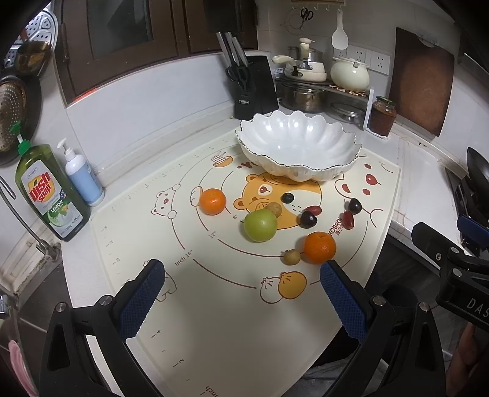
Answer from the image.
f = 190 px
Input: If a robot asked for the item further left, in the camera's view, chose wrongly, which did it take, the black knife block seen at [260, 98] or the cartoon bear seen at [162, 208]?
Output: The black knife block.
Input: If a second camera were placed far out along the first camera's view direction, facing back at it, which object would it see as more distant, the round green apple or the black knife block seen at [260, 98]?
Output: The round green apple.
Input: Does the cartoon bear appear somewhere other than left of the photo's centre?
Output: No.
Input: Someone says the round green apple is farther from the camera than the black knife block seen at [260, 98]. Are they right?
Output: No.
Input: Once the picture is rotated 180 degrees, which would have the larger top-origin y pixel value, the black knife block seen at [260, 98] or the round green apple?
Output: The black knife block.
